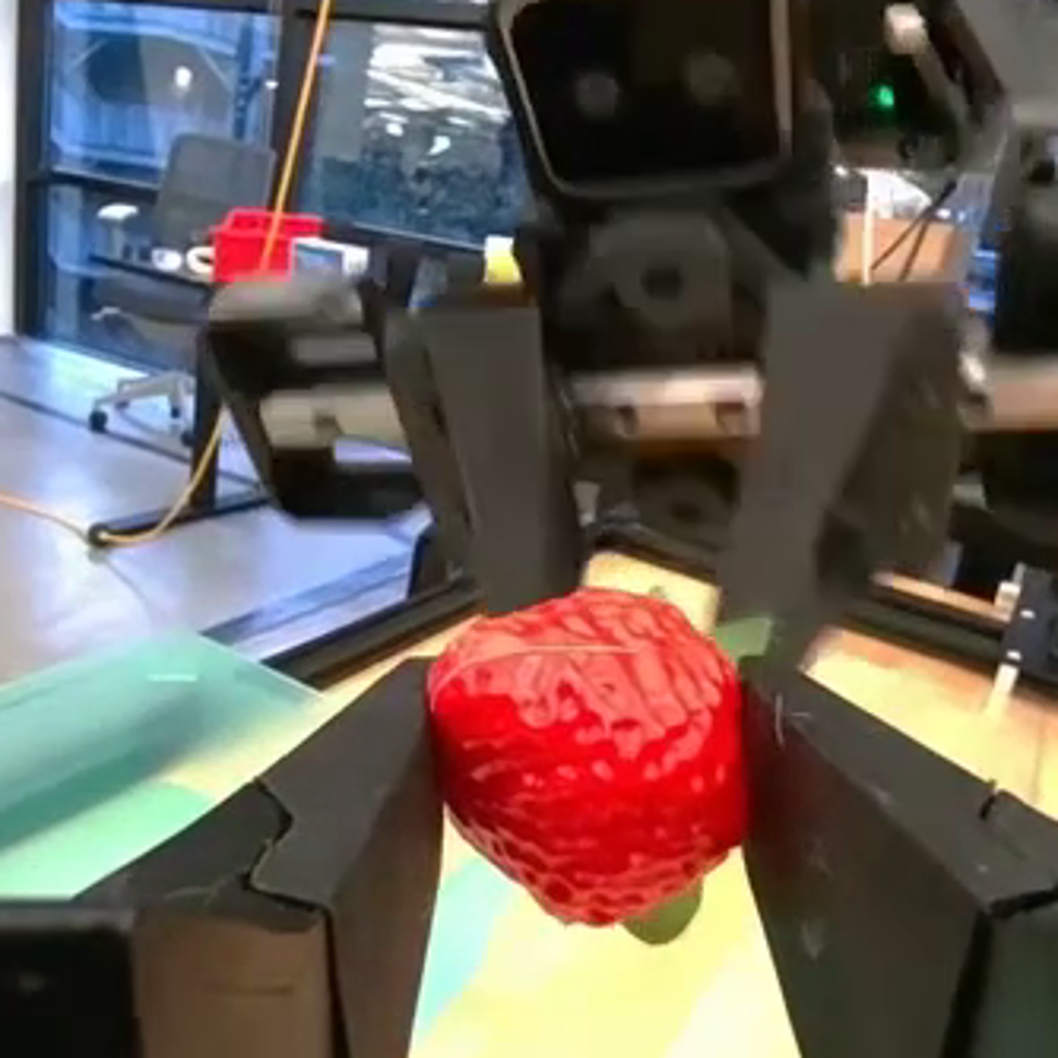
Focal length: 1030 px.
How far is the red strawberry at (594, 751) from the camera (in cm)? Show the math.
Actual span ≈ 3.0 cm
Endpoints: (557, 600), (636, 916)
Apparent span = √((636 - 557)² + (916 - 600)²) = 326 px
Depth = focal length × actual span / apparent span = 1030 × 3.0 / 326 = 9.5 cm
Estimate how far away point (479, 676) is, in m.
0.095
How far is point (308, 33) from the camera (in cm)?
373.5
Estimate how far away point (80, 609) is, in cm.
253.3
